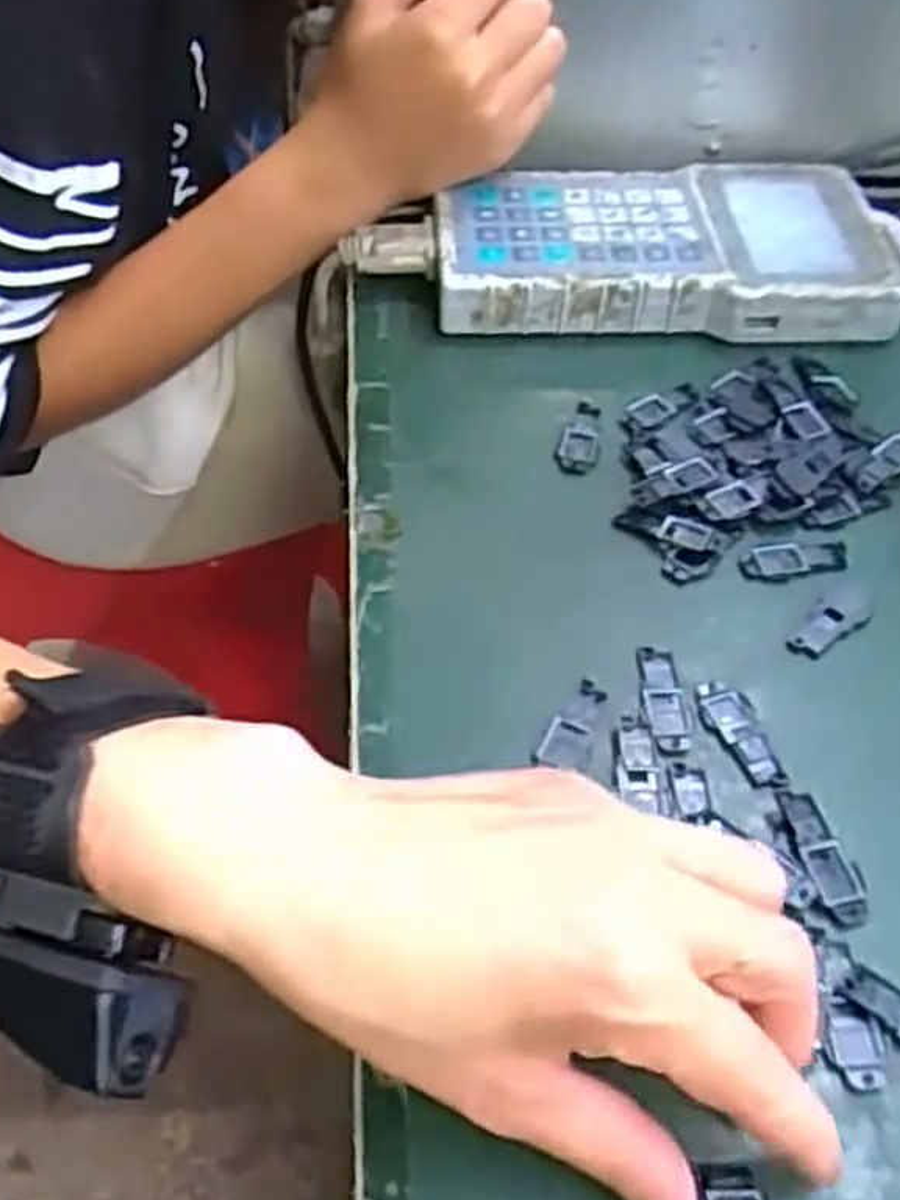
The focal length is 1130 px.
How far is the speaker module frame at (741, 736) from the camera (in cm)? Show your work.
Edges: (711, 682), (764, 788)
True span: about 3.8 cm
Span in the image = sqrt((764 - 711)^2 + (788 - 682)^2) = 119 px
Distance = focal length * true span / span in the image = 1130 * 3.8 / 119 = 36.1 cm
